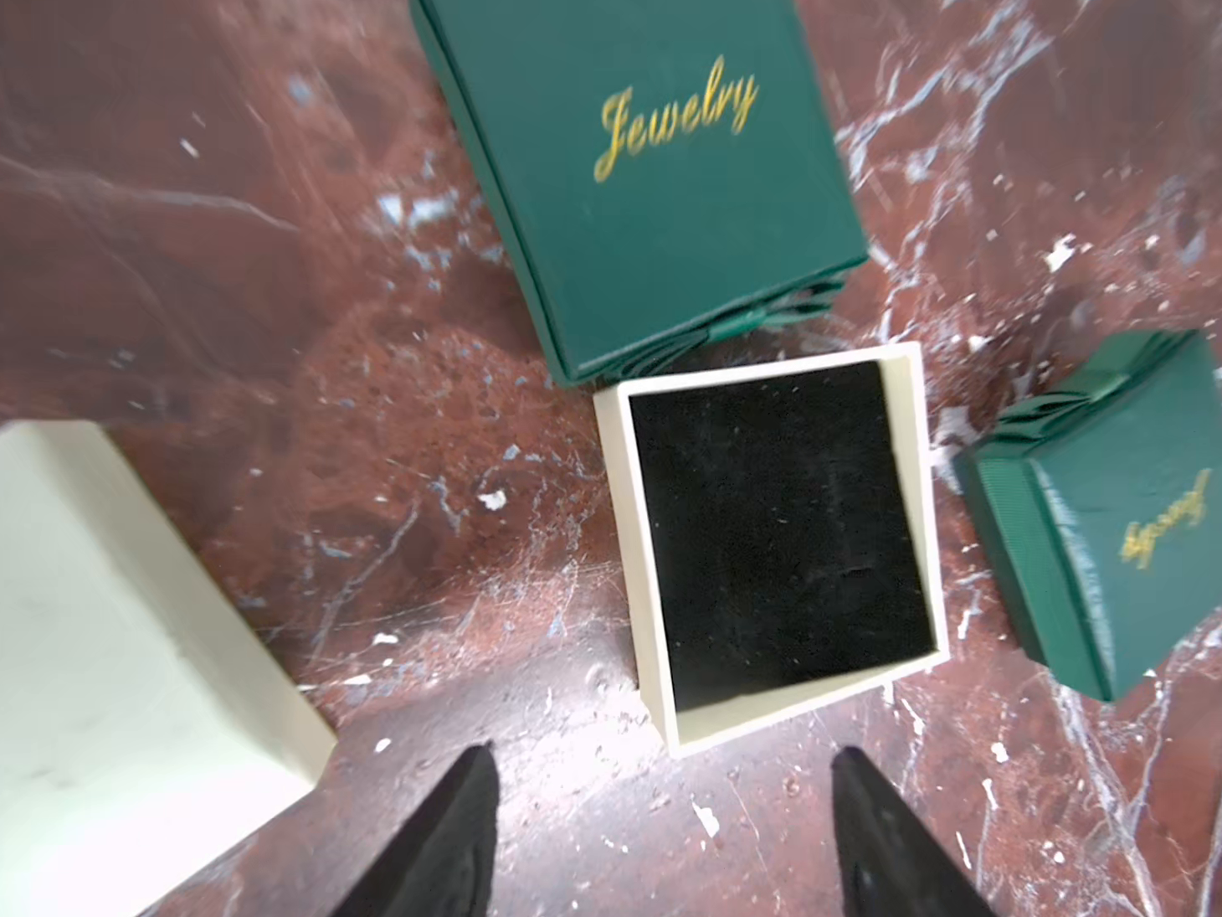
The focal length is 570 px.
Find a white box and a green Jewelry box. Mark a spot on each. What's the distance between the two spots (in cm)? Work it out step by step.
White box: pixel (693, 729), depth ≈ 14.1 cm
Green Jewelry box: pixel (1101, 481), depth ≈ 17.1 cm
Difference in the image plane ≈ 13.7 cm
Depth difference = 17.1 - 14.1 = 3.0 cm
Straight-line distance = √(difference in the image plane² + depth difference²) = √(13.7² + 3.0²) = 14.0 cm
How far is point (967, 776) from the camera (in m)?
0.208
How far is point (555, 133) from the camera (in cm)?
11.9
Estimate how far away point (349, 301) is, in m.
0.139
